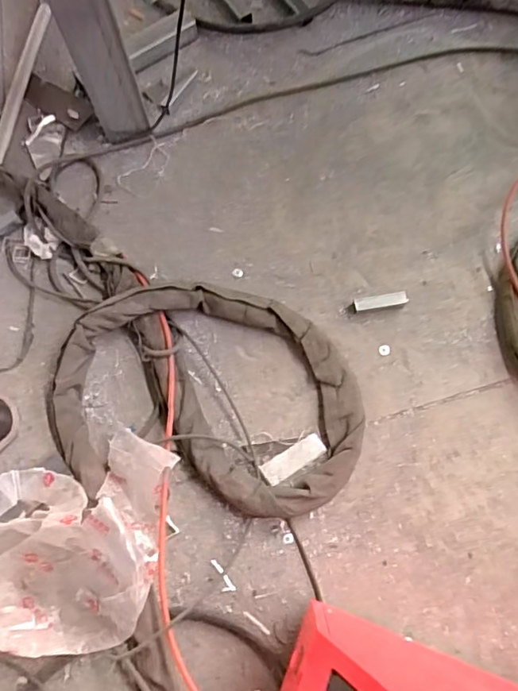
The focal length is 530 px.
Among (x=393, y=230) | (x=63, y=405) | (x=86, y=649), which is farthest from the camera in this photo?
(x=393, y=230)

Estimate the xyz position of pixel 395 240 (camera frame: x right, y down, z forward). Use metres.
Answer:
(0.223, -0.172, 0.863)

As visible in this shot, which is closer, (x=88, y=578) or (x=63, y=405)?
(x=88, y=578)

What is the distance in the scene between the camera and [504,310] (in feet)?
2.65

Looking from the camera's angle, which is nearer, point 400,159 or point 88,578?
point 88,578

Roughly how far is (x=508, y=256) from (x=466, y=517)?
1.346 ft

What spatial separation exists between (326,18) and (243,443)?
76.8cm

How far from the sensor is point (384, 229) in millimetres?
868

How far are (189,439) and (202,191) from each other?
412 mm

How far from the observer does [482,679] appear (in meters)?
0.71

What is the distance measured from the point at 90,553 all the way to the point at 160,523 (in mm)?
101

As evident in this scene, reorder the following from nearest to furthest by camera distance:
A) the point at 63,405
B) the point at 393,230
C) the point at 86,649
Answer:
1. the point at 86,649
2. the point at 63,405
3. the point at 393,230

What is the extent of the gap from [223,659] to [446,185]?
0.81 meters

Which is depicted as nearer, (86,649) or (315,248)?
(86,649)

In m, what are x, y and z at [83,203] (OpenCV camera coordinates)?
(-0.295, -0.238, 0.887)

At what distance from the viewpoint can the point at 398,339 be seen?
2.697 feet

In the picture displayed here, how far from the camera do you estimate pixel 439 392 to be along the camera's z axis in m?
0.80

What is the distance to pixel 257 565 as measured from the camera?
0.75 m

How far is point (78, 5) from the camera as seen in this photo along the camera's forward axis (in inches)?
27.81

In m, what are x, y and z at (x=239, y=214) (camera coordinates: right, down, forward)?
(-0.032, -0.218, 0.879)

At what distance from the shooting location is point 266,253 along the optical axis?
0.86 meters

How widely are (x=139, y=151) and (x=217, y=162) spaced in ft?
0.45

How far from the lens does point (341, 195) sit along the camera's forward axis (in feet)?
2.90
